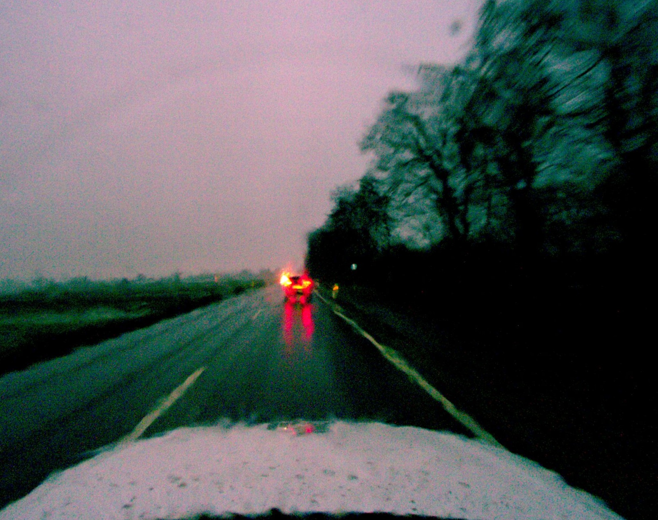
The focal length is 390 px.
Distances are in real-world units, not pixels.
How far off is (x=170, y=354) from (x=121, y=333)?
18.1 feet

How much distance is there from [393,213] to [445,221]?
5.43m

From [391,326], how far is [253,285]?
39.6 m

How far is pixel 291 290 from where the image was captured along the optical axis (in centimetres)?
2329

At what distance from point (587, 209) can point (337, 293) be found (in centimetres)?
2058

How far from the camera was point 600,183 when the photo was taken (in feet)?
24.1

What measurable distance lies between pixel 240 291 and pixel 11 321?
2204 centimetres

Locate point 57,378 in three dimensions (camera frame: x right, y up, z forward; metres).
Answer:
(-4.53, -1.95, 6.07)

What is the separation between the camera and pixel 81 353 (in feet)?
27.9

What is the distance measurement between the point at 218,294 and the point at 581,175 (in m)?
38.6

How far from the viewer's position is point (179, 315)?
1809cm

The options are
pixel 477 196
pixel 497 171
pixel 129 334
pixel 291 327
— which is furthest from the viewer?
pixel 291 327

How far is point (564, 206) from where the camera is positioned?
8395 millimetres

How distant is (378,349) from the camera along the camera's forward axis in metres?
8.24

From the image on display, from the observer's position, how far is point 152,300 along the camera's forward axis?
41.0m

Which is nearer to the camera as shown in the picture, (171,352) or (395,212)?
(171,352)

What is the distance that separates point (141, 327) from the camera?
13.5 metres

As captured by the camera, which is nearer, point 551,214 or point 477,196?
point 551,214

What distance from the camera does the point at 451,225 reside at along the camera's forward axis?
23929 mm

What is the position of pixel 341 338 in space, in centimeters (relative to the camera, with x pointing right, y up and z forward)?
(26, -186, 935)

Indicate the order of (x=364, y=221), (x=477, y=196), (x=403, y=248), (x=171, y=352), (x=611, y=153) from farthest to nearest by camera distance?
(x=364, y=221), (x=403, y=248), (x=477, y=196), (x=171, y=352), (x=611, y=153)

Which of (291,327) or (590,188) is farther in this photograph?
(291,327)

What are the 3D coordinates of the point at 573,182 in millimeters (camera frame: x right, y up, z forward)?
(4465, 1405, 7757)
